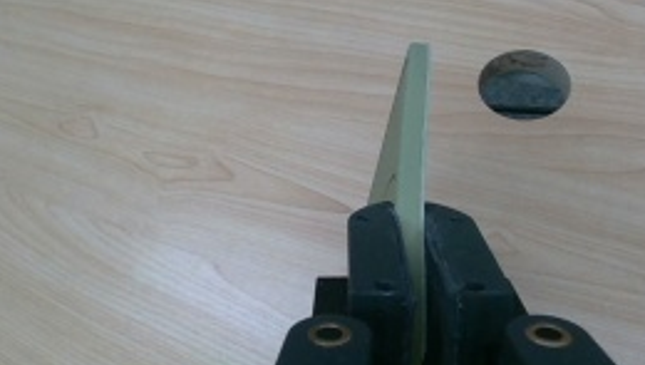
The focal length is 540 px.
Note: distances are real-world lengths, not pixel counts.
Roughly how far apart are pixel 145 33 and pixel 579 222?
11.80 inches

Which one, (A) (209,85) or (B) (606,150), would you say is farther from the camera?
(A) (209,85)

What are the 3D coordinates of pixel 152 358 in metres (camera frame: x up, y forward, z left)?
(-0.084, 0.259, 0.081)

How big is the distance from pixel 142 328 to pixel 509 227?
0.186 metres

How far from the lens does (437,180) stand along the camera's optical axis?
0.276 m

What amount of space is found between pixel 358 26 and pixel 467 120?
3.94 inches

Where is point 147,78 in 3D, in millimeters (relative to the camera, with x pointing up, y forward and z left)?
(66, 357, 111)

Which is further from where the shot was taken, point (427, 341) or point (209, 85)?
point (209, 85)

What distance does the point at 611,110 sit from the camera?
0.275 metres

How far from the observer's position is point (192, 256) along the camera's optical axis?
28.3cm

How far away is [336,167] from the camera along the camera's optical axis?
292mm

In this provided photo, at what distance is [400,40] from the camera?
1.081ft

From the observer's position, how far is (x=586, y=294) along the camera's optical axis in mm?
229

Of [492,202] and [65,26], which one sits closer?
[492,202]

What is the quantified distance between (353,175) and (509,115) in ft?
0.301

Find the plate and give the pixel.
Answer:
(405, 127)

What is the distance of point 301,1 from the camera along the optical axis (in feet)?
1.197

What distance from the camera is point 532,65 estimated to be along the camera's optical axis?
31.2 cm
